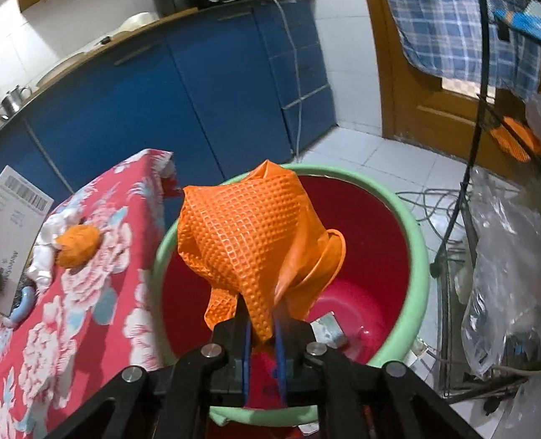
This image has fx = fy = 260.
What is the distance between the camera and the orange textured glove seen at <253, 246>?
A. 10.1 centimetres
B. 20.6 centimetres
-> A
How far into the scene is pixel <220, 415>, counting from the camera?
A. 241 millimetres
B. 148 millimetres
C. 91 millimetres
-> B
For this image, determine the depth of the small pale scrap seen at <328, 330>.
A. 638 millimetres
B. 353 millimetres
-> B
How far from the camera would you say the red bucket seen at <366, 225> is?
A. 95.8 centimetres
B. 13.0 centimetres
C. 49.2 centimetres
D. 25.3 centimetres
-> D
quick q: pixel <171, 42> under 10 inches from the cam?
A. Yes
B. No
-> B
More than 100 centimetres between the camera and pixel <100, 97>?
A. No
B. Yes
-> A
